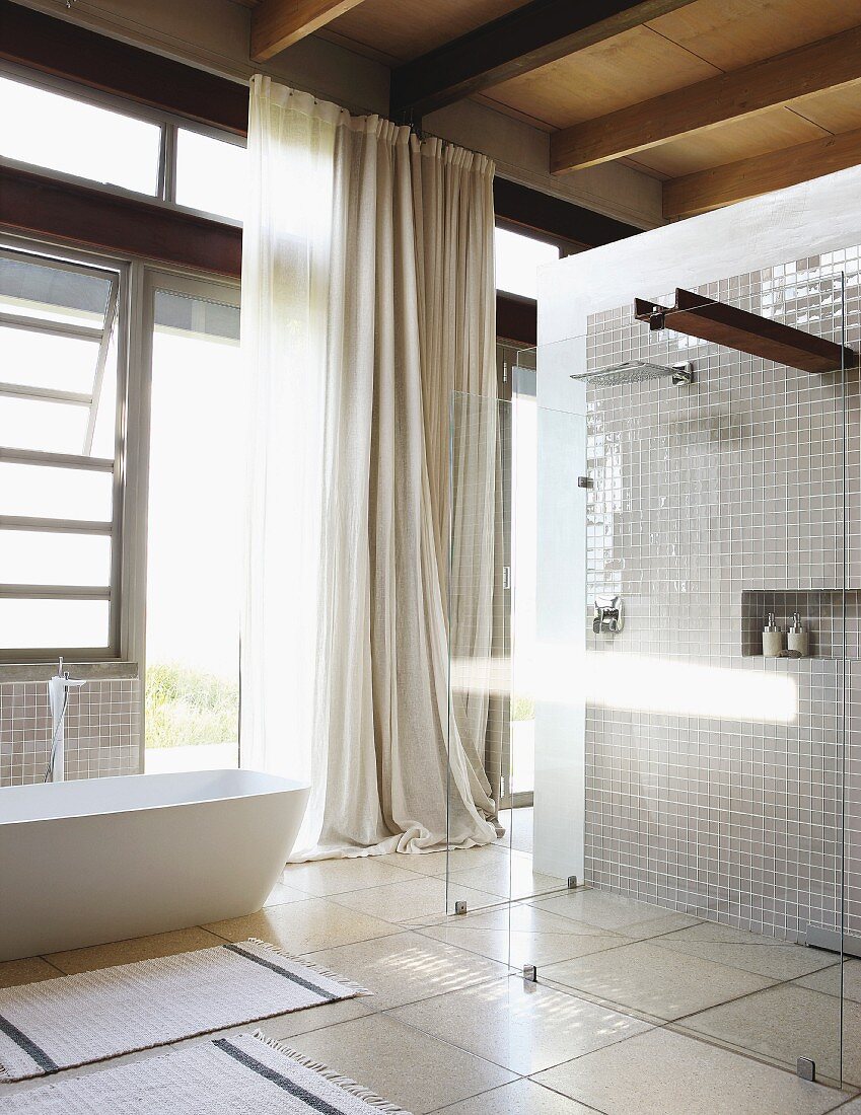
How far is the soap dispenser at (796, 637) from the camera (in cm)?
266.4
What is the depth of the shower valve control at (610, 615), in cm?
317.8
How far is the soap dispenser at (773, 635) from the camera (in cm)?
270.5
